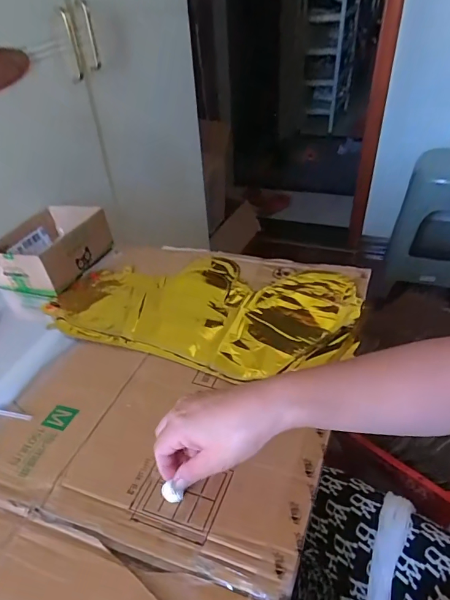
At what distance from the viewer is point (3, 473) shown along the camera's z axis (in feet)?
1.30

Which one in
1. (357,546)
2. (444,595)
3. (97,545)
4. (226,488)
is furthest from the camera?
(357,546)

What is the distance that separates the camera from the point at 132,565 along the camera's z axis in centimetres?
31.5

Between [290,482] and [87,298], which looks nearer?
[290,482]

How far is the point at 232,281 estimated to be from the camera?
68.4 cm

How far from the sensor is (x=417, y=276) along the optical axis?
211.7 cm

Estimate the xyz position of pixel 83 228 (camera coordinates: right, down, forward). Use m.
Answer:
(-0.250, -0.107, 0.758)

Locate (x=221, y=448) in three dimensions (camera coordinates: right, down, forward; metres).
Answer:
(-0.004, 0.123, 0.313)

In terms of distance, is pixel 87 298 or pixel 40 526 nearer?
pixel 40 526

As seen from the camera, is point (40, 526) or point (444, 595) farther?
point (444, 595)

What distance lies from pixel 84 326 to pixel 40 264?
0.14 meters

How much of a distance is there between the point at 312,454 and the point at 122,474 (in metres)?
0.20

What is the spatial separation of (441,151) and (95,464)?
2208 millimetres

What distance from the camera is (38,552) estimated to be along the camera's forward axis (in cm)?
32.2

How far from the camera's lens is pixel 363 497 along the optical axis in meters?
0.57

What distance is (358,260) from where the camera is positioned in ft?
7.84

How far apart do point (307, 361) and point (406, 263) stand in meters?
1.76

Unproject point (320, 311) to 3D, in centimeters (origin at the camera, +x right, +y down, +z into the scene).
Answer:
(13.1, 2.9, 59.6)

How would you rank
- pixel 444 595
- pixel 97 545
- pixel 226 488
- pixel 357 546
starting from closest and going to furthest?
pixel 97 545, pixel 226 488, pixel 444 595, pixel 357 546

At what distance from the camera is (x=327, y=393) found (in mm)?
337

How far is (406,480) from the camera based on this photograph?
0.66 m

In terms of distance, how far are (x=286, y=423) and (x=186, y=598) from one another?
0.543 feet

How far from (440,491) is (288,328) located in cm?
38.4
